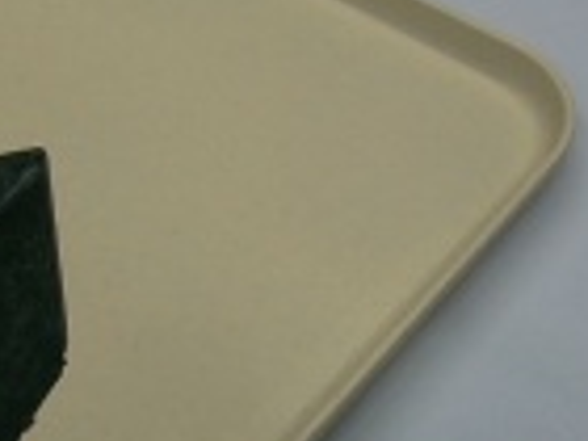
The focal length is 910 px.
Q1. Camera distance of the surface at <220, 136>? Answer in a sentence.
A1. From the viewpoint of this photo, the surface at <220, 136> is 10.2 inches away.

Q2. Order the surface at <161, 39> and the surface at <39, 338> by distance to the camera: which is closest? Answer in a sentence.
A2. Comparing the surface at <161, 39> and the surface at <39, 338>, the smaller distance from the camera belongs to the surface at <39, 338>.

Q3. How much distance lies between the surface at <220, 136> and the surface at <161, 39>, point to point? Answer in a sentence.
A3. The 3D distance between the surface at <220, 136> and the surface at <161, 39> comes to 1.9 inches.

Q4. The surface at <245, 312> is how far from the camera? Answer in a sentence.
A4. From the lens, the surface at <245, 312> is about 8.8 inches away.

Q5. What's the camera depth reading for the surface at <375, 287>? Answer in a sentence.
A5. The z-distance from the camera to the surface at <375, 287> is 8.9 inches.

